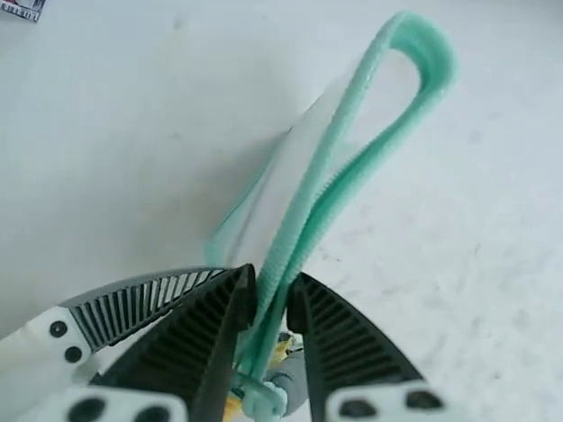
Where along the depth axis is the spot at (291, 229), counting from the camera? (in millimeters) 128 mm
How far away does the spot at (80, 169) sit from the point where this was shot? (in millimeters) 338 mm
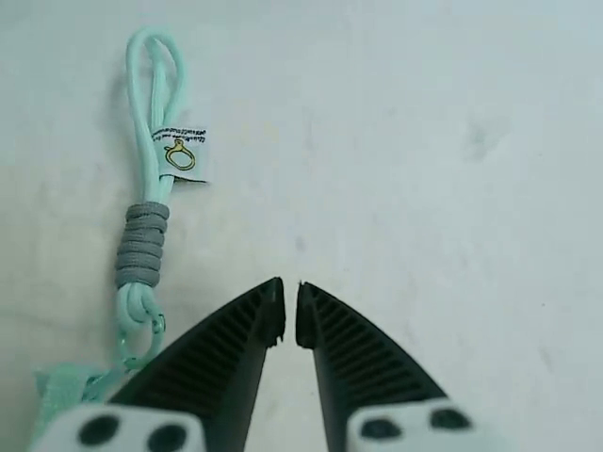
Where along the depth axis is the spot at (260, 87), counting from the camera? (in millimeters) 256 mm
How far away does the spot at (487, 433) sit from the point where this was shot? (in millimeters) 75 mm
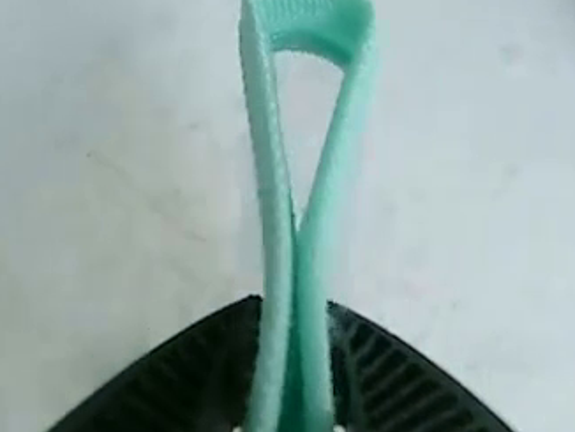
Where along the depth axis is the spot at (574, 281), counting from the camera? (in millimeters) 409 mm
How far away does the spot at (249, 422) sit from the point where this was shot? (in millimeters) 117 mm
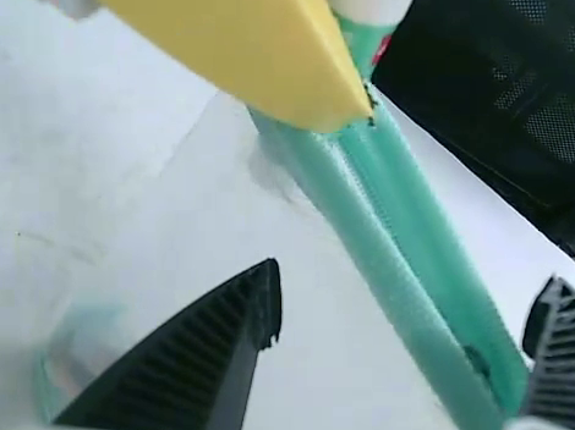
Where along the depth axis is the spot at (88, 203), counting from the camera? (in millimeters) 335 mm
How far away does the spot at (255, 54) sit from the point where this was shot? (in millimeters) 91 mm
